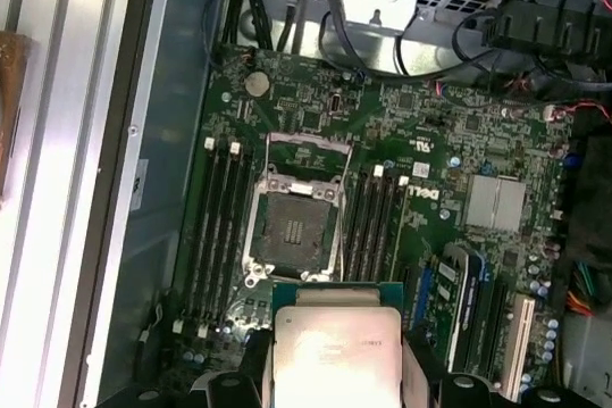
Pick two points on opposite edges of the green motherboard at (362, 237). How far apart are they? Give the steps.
True size: about 30.7 cm
Edges: (186, 215), (551, 261)
Apparent size = sqrt((551 - 186)^2 + (261 - 215)^2) = 368 px
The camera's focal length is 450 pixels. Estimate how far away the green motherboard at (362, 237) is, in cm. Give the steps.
Depth = focal length * true size / apparent size = 450 * 30.7 / 368 = 37.5 cm
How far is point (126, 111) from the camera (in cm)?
22.0
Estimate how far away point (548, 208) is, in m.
0.38
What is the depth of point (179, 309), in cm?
36.7
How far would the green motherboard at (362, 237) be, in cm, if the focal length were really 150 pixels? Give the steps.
Depth = focal length * true size / apparent size = 150 * 30.7 / 368 = 12.5 cm
